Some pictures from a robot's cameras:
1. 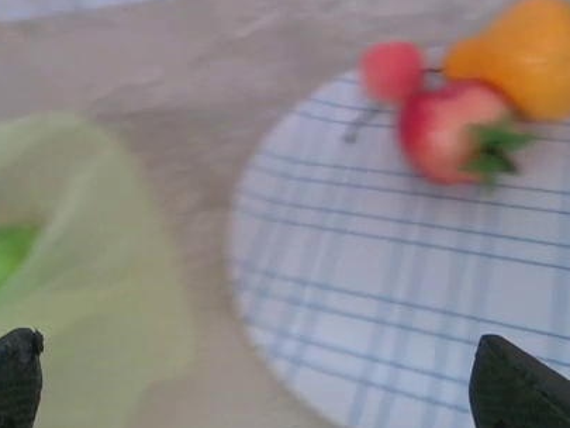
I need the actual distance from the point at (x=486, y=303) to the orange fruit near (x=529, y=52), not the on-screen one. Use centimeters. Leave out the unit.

12.9

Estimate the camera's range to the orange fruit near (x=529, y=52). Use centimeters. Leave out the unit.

28.4

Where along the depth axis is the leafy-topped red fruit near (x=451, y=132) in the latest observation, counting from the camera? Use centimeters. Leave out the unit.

28.5

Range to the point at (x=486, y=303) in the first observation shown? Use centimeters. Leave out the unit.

28.5

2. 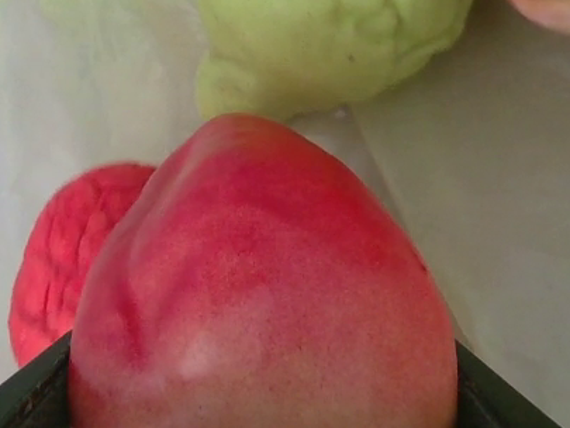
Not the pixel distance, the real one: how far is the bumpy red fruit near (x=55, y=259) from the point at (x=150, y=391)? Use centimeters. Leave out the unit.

7.0

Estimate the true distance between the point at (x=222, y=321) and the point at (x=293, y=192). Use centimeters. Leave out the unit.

2.2

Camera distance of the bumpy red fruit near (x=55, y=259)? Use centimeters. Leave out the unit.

13.3

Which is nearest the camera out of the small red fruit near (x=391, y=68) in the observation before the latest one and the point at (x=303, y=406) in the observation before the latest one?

point at (x=303, y=406) in the observation before the latest one

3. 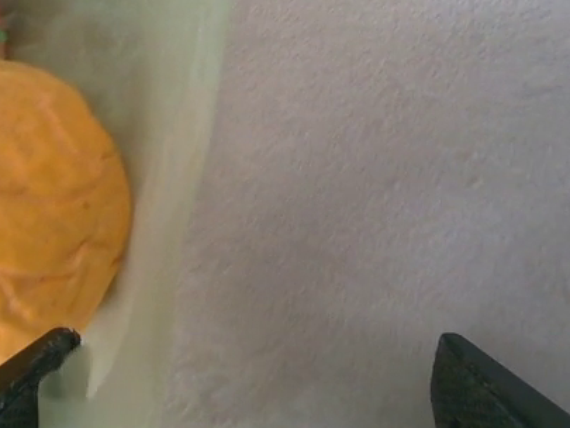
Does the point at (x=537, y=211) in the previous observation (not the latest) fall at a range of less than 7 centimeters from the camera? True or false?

False.

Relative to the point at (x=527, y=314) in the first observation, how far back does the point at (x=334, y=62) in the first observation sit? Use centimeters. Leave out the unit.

13.3

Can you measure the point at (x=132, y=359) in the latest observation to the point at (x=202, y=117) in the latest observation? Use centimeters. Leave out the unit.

6.1

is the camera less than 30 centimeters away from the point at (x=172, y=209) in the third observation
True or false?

True.

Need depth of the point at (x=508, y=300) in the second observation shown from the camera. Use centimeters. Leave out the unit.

12.5

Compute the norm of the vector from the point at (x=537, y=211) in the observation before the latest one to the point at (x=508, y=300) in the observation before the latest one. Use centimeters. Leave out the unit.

2.0

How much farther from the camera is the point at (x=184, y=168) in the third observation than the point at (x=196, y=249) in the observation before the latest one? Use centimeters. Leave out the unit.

5.2

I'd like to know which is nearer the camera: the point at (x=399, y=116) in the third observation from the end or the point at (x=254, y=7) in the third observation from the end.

point at (x=399, y=116) in the third observation from the end

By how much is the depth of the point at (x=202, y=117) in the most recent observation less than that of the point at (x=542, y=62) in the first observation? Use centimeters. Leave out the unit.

15.2

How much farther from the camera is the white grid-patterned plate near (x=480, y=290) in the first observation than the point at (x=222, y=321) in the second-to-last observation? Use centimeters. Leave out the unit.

21.4

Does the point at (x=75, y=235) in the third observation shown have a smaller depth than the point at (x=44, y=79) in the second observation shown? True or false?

True.

